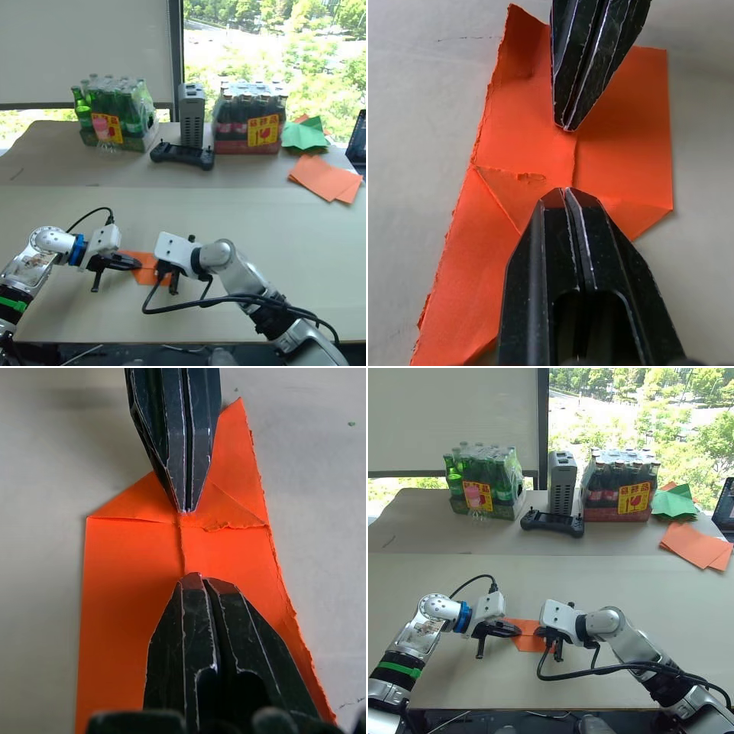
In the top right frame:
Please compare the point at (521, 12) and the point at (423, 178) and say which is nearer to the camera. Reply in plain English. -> The point at (423, 178), I think.
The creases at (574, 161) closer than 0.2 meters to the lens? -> Yes.
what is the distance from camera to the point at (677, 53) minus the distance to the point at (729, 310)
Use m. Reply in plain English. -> The point at (677, 53) is farther by 0.045 meters.
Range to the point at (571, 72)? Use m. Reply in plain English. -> 0.101 meters from the camera.
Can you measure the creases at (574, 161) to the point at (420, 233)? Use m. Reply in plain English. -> Just about 0.057 meters.
